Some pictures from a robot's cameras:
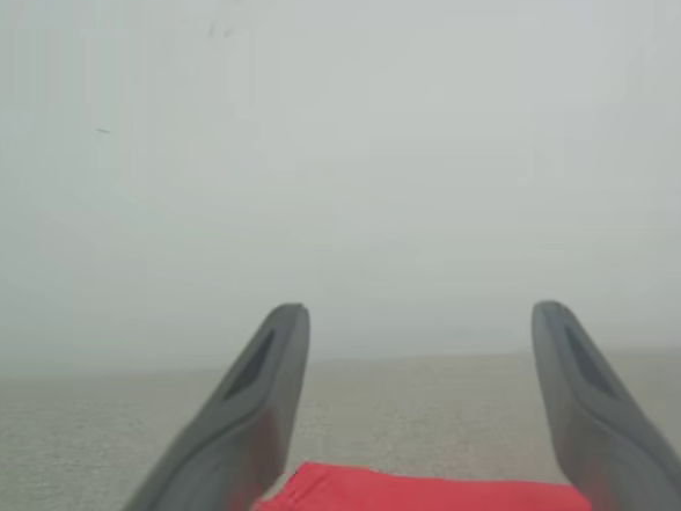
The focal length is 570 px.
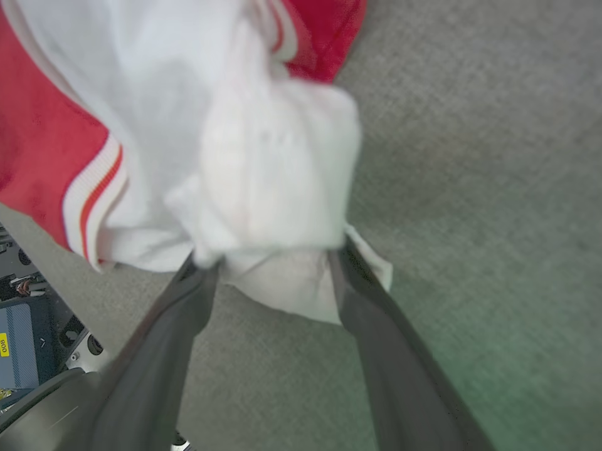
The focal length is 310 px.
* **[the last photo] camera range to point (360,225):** 9.0 centimeters
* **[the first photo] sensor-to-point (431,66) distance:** 55.5 centimeters
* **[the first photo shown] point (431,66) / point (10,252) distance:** 43.5 centimeters
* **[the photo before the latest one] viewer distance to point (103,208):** 57.7 centimeters
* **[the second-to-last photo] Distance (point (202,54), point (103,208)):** 17.1 centimeters
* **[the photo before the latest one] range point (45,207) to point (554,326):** 57.2 centimeters
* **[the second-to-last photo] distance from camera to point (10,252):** 58.5 centimeters
